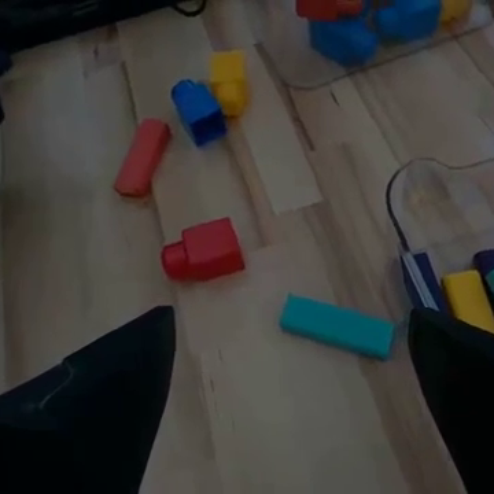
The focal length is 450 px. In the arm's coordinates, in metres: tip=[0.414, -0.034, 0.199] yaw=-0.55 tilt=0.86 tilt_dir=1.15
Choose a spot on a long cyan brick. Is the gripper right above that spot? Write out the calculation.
Long cyan brick: pixel (339, 327)
Going straight down, the gripper lands at: (315, 426)
Error right in the image ≈ 0.020 m
Error up in the image ≈ 0.061 m
Image right, in the arm's axes = (cos(yaw), sin(yaw)) = (cos(-0.55), sin(-0.55)) = (0.853, -0.523)
Image up, in the arm's axes = (-sin(yaw), cos(yaw)) = (0.523, 0.853)
Move = error right · image right + error up · image up = 0.020 · (0.853, -0.523) + 0.061 · (0.523, 0.853) = (0.049, 0.042) m
Target = tip + move = (0.414, -0.034) + (0.049, 0.042) = (0.463, 0.008) m
Length of the move = √(0.049² + 0.042²) = 0.065 m
Lined up (within 0.02 m)? 0.065 ≥ 0.02, so no
